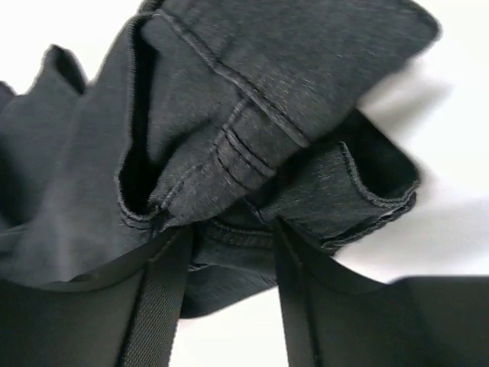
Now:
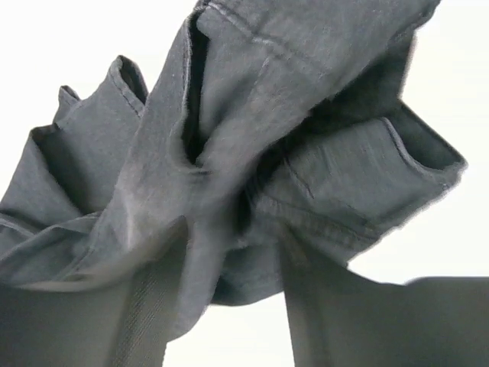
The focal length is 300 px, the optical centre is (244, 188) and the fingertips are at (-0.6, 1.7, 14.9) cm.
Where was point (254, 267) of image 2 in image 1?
[209, 281]
